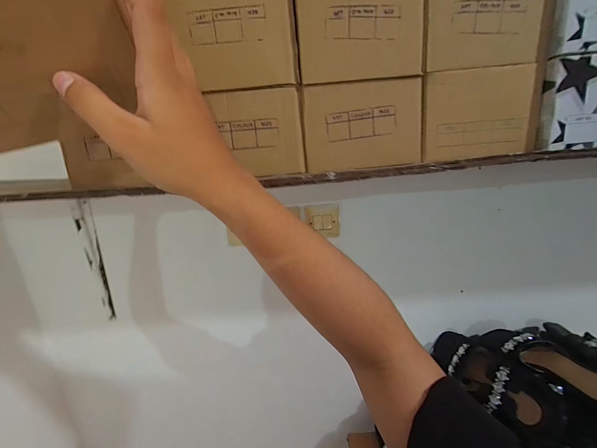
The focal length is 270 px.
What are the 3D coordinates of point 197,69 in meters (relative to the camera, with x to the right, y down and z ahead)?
(-0.109, -0.165, 0.295)

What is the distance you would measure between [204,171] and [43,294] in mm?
795

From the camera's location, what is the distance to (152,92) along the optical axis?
161mm

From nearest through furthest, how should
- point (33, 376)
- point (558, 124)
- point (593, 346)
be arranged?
1. point (558, 124)
2. point (593, 346)
3. point (33, 376)

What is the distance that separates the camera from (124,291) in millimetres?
666

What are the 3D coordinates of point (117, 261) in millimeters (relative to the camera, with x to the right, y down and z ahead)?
(-423, 88, 644)

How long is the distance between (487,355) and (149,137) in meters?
0.74

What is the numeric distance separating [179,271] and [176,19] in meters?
0.54

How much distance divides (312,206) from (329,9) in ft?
1.23

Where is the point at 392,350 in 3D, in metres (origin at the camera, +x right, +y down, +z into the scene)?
(0.080, 0.108, 0.235)

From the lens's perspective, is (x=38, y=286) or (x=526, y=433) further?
(x=38, y=286)

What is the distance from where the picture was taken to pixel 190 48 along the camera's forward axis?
0.29 metres

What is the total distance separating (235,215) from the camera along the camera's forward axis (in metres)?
0.19

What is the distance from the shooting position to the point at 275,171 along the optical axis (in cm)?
32.5

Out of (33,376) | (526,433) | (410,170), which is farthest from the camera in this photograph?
(33,376)

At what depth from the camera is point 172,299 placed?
0.67 metres

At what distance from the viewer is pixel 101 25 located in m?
0.16

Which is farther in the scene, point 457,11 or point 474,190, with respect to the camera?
point 474,190

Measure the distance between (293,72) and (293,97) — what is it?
0.03 m

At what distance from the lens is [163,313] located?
0.68 meters

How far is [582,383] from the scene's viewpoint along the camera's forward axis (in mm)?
513

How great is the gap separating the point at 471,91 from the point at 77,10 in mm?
450

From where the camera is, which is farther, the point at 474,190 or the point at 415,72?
the point at 474,190
